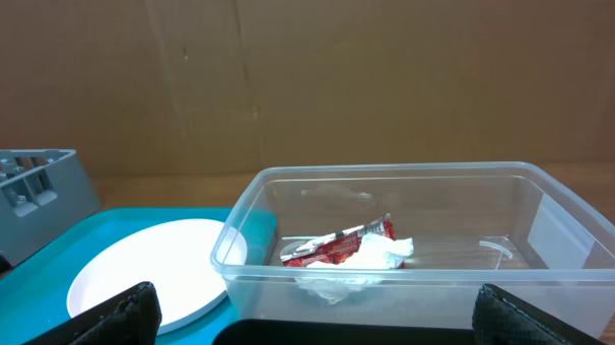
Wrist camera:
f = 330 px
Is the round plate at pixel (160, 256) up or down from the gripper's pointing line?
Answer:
down
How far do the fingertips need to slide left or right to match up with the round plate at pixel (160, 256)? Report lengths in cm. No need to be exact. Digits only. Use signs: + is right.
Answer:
-20
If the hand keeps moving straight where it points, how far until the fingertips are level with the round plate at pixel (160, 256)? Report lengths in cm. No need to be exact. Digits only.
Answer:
26
